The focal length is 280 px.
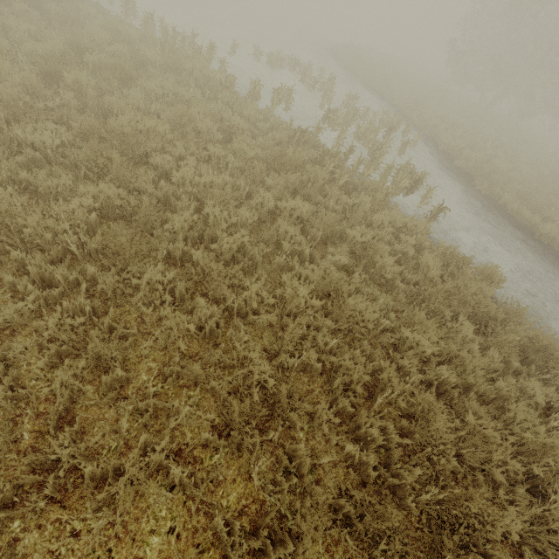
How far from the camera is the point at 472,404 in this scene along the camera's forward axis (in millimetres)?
3713

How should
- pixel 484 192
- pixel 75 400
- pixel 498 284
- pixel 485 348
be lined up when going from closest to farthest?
1. pixel 75 400
2. pixel 485 348
3. pixel 498 284
4. pixel 484 192

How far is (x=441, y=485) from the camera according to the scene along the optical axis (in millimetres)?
2990

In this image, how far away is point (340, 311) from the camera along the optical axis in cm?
410

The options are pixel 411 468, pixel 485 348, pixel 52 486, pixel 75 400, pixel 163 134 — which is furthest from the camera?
pixel 163 134

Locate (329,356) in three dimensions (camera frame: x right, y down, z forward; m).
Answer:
(0.65, 1.00, 3.61)

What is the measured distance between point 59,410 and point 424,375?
419 cm

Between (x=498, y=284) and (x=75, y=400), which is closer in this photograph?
(x=75, y=400)

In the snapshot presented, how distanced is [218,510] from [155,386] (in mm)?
1337

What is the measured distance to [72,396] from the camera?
2.66 meters

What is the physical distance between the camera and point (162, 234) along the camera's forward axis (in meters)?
4.15

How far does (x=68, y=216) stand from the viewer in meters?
3.81

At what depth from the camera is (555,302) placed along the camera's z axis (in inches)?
288

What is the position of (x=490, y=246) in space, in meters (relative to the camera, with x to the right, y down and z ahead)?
(6.29, -0.98, 8.34)

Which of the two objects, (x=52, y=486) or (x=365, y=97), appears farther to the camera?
(x=365, y=97)

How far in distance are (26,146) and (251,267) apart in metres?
4.24

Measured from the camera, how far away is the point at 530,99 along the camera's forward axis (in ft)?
75.3

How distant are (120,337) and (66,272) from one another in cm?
101

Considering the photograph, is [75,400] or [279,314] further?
[279,314]

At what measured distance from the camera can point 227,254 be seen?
427 cm

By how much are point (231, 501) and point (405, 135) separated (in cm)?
1469

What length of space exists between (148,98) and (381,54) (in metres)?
33.3

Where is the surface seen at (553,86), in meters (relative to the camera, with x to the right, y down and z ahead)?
(18.55, -13.05, 18.94)
